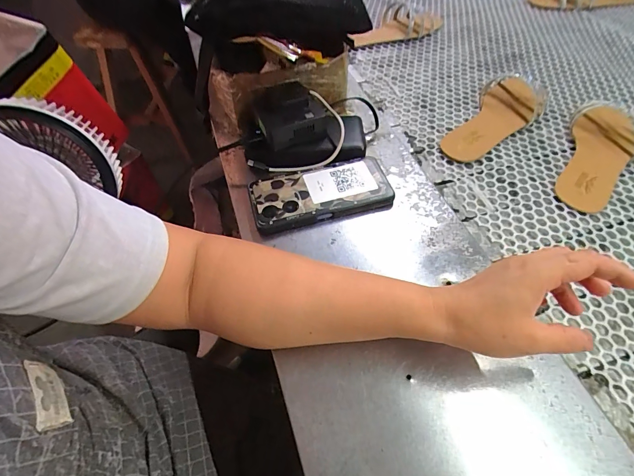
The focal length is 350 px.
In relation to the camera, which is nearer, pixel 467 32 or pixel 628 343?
pixel 628 343

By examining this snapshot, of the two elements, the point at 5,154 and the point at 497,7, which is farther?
the point at 497,7

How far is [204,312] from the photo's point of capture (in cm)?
29.4

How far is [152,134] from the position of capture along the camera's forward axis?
1.476 m

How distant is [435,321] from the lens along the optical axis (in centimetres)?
25.9

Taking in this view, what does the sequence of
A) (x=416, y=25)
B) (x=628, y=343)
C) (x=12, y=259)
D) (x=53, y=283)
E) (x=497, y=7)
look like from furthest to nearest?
(x=497, y=7) → (x=416, y=25) → (x=628, y=343) → (x=53, y=283) → (x=12, y=259)

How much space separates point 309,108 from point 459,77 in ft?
1.110

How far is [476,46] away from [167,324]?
714mm

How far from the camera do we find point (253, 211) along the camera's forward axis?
39.3 cm

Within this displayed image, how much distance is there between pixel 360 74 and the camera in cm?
62.2

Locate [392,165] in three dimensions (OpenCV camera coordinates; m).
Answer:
(0.097, -0.094, 0.448)

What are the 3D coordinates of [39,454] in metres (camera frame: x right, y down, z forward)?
(-0.167, 0.130, 0.208)

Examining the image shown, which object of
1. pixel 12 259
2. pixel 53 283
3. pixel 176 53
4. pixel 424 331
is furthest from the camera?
pixel 176 53

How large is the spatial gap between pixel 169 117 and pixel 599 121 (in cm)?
139.1

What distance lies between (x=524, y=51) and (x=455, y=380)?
2.128 ft

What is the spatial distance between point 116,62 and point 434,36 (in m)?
1.220

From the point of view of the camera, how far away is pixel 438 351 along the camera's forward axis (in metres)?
0.305

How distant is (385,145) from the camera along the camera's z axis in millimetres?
471

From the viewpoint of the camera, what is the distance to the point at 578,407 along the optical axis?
0.281 metres

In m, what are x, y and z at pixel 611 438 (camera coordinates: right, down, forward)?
(0.228, 0.156, 0.268)

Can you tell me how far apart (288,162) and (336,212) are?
9.6 cm

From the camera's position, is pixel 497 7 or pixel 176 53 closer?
pixel 497 7

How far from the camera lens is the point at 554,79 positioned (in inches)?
23.55
